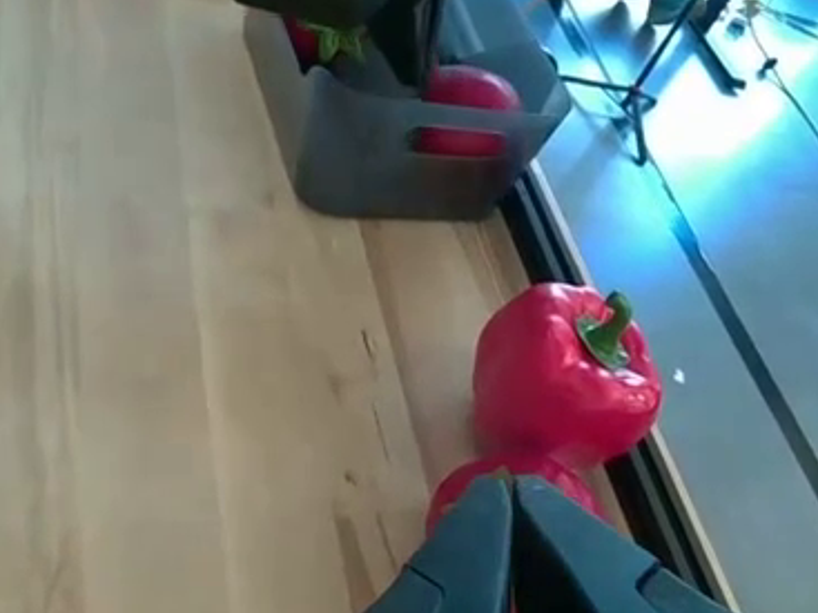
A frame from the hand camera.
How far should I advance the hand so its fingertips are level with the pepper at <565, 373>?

Still 16.8 cm.

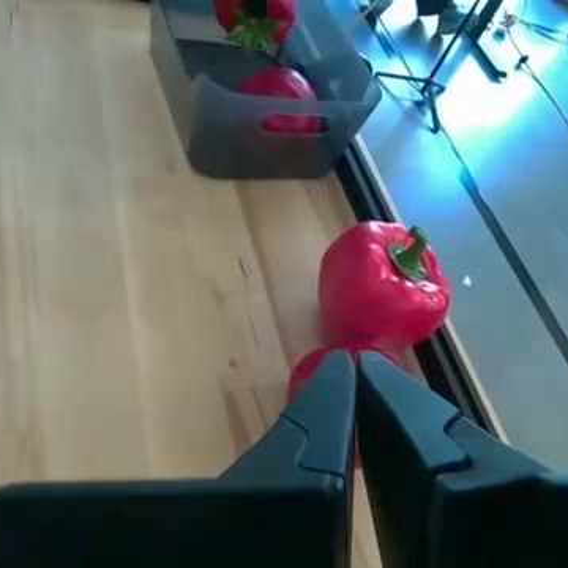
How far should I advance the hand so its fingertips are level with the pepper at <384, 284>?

Still 16.9 cm.

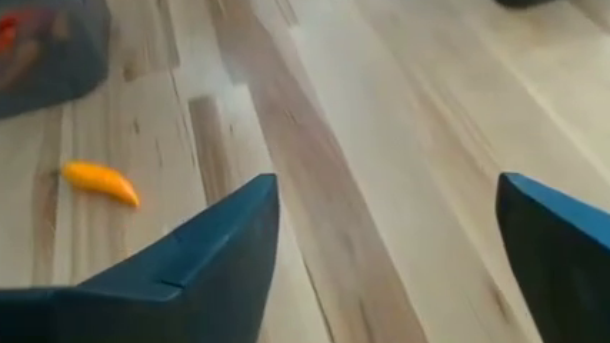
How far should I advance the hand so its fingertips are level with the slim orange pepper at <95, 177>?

Still 15.3 cm.

